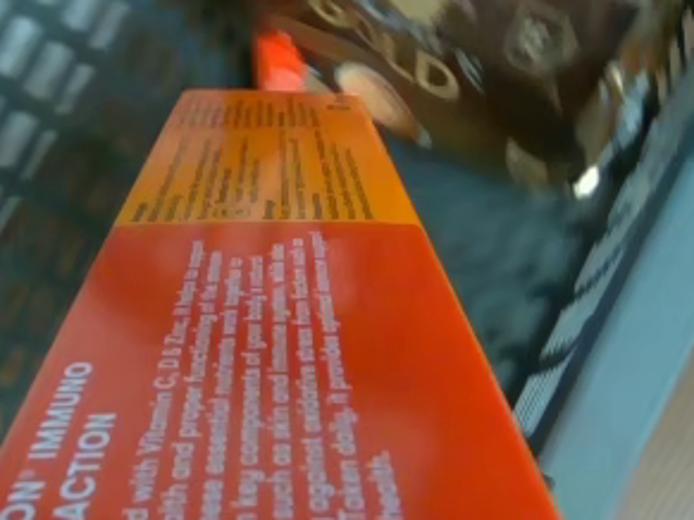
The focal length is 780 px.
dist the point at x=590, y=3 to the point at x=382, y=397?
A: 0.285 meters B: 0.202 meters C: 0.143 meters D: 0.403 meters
B
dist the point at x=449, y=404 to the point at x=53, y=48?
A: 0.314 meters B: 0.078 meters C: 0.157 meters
A
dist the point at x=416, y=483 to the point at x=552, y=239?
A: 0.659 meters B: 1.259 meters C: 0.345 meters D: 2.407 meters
C
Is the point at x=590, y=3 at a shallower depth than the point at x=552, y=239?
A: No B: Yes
B
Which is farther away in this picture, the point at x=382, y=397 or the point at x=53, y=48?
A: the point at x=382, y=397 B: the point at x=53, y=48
B
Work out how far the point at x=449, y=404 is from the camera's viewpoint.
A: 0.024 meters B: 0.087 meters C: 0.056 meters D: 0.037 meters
B
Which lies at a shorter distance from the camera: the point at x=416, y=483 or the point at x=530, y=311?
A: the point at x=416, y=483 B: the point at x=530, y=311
A
